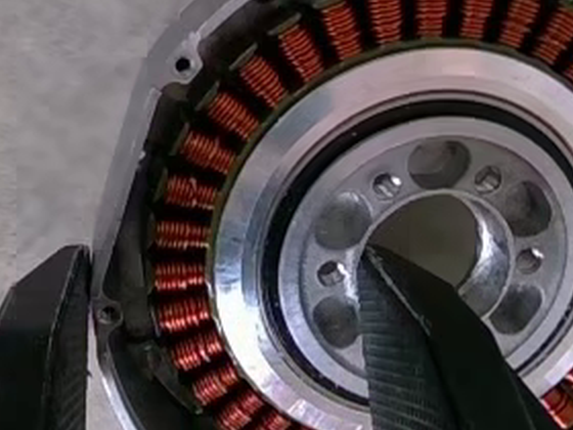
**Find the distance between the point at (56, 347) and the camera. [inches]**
3.0 inches.

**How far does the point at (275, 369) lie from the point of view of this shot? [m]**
0.108 metres.

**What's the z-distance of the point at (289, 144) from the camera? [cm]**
10.1 centimetres.

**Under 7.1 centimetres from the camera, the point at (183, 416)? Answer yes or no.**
No.

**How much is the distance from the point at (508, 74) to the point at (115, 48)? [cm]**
5.6 centimetres.

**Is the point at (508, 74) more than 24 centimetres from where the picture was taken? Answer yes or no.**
No.

